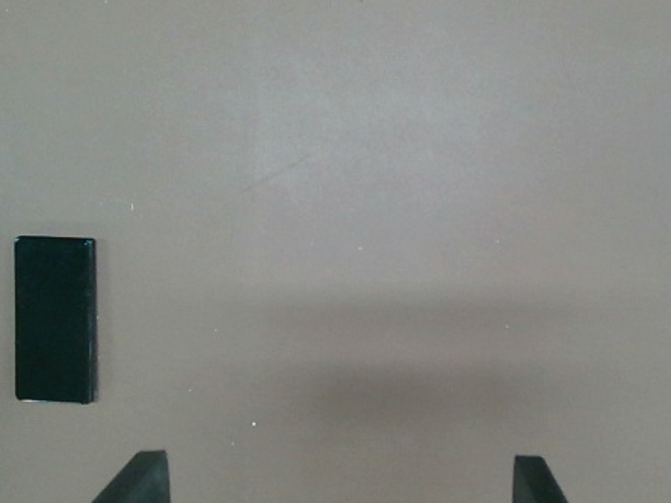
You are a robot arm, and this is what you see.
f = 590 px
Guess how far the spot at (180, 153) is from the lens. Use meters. I'd estimate 0.553 meters.
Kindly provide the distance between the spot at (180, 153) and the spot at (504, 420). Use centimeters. My estimate is 39.5 centimeters.
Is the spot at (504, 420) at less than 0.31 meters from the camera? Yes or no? no
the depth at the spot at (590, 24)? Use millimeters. Roughly 511 millimeters from the viewpoint.
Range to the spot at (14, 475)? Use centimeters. I'd estimate 59.6 centimeters.
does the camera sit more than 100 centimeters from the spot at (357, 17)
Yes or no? no
